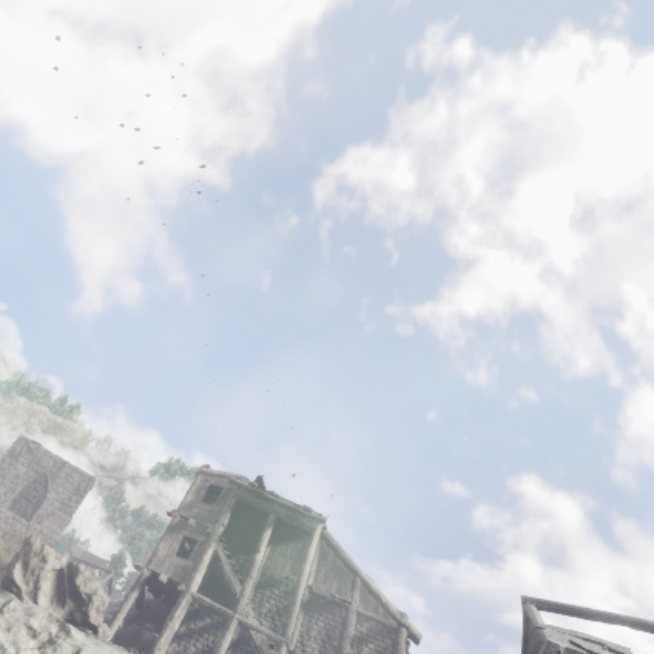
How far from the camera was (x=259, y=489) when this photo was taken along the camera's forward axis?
25.3m

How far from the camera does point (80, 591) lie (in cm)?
1764

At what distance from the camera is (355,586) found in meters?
25.1

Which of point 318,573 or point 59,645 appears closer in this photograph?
point 59,645

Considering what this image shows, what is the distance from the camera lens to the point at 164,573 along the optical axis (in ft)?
73.3

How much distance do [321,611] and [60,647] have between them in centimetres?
1249

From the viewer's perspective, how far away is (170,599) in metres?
24.5

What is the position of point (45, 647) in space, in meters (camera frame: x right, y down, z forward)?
(-9.48, 10.72, 15.53)

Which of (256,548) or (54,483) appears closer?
(256,548)

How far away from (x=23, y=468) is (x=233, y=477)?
15868mm

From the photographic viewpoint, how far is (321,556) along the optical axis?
25917mm

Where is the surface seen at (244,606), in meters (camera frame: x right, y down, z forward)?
(-3.89, 12.51, 21.89)

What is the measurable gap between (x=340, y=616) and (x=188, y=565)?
25.2 feet

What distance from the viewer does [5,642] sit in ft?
50.0

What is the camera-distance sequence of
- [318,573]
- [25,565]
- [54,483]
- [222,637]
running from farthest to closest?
[54,483] → [318,573] → [222,637] → [25,565]

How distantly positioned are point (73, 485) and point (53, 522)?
8.20 feet

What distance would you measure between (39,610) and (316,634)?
41.5 ft

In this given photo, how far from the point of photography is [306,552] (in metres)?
23.8

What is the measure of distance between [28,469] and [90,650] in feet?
62.5

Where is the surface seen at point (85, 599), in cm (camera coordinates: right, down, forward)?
(-921, 1032, 1772)

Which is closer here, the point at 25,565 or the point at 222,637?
the point at 25,565

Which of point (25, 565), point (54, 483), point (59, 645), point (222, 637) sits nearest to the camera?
point (59, 645)

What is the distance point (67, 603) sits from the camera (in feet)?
57.5
